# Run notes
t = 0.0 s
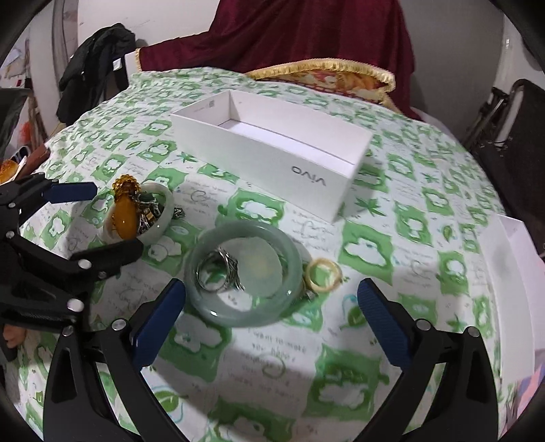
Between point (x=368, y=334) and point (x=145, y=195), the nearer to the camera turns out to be point (x=368, y=334).
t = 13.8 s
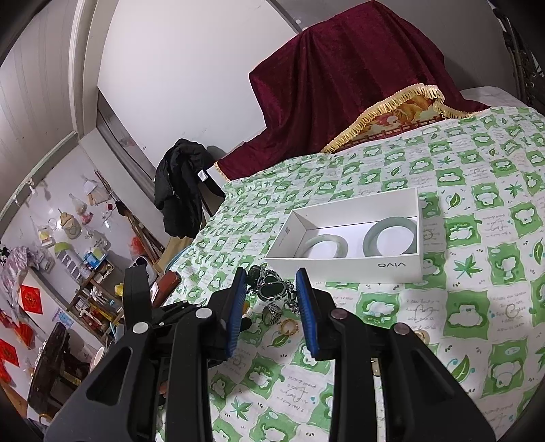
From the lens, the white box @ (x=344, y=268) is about 20 centimetres away.
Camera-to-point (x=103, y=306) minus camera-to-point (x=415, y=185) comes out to 156 centimetres.
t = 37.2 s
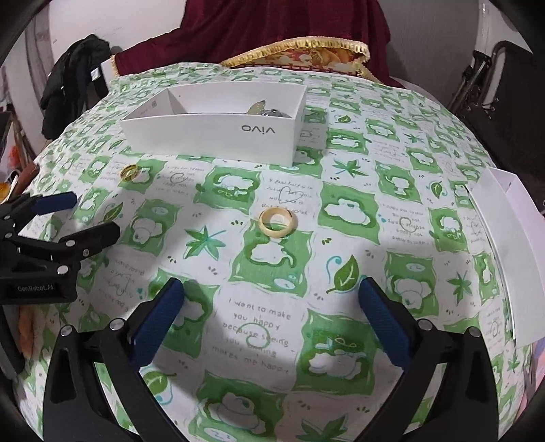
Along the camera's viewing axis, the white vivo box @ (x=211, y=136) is 16 centimetres out.
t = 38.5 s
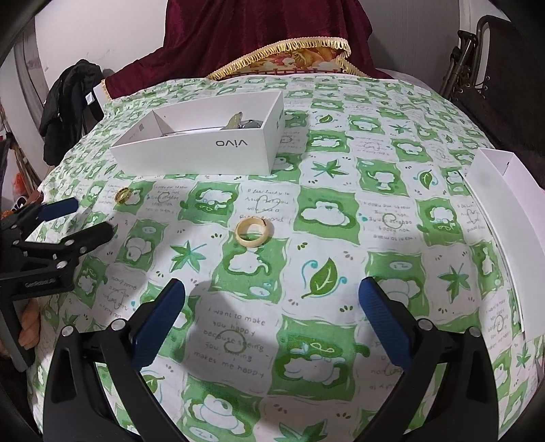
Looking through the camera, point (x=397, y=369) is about 8 centimetres away.
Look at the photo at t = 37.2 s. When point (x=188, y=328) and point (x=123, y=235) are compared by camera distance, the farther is point (x=123, y=235).
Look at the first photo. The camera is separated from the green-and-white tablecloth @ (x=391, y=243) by 15 centimetres.
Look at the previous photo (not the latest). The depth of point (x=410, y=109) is 28 centimetres.
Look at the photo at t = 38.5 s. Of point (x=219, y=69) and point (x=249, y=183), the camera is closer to point (x=249, y=183).
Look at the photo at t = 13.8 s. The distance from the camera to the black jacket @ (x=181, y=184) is 106 centimetres.
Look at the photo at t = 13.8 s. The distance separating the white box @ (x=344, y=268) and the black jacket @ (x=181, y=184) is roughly 106 centimetres.
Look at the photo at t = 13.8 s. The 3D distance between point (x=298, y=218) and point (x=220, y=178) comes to 51 centimetres.
